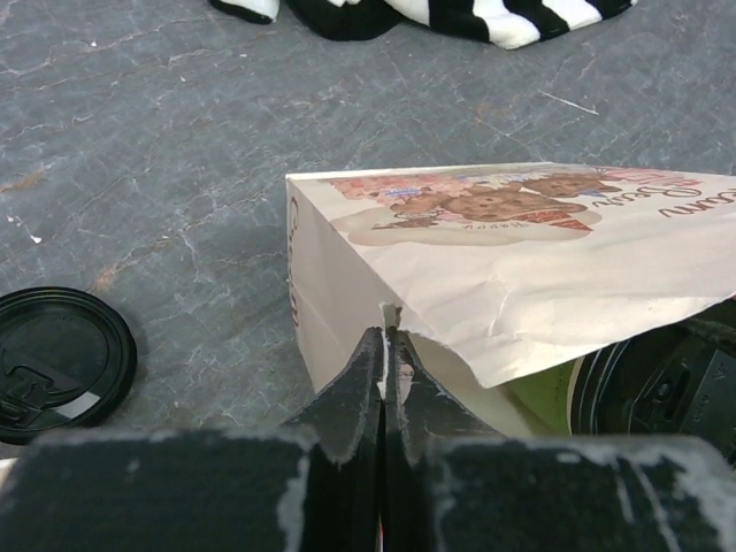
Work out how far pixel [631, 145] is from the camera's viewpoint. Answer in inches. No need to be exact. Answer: 20 in from the camera.
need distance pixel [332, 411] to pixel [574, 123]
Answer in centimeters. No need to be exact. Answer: Just about 50 cm.
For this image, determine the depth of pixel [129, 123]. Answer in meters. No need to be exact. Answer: It's roughly 0.41 m from the lens.
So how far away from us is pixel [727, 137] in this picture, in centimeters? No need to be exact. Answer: Looks like 54 cm.
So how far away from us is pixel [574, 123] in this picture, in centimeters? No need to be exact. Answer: The depth is 50 cm.
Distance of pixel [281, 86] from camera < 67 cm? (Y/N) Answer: Y
